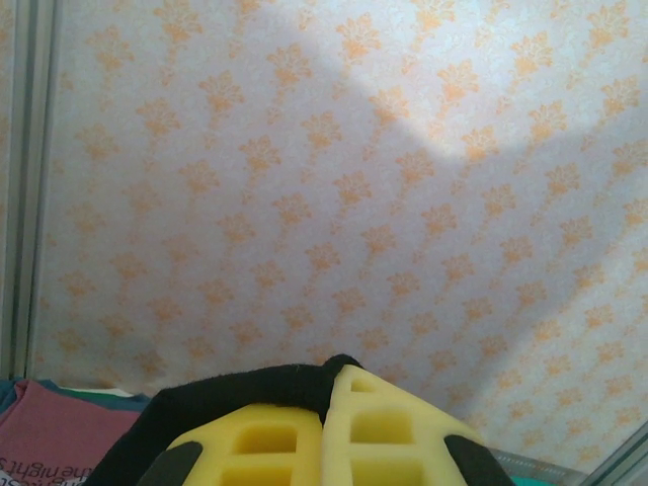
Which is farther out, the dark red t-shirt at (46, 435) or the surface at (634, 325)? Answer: The surface at (634, 325).
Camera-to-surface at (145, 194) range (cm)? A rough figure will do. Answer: 58 cm.
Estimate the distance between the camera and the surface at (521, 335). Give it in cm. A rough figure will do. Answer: 71 cm.
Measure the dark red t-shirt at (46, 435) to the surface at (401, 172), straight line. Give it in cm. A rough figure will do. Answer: 61 cm.
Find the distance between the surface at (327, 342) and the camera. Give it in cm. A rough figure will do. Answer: 71 cm.
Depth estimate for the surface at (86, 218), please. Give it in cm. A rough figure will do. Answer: 59 cm.
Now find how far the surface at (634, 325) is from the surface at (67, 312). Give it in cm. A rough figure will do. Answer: 99 cm.
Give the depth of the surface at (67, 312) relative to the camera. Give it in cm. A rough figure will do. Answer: 67 cm.
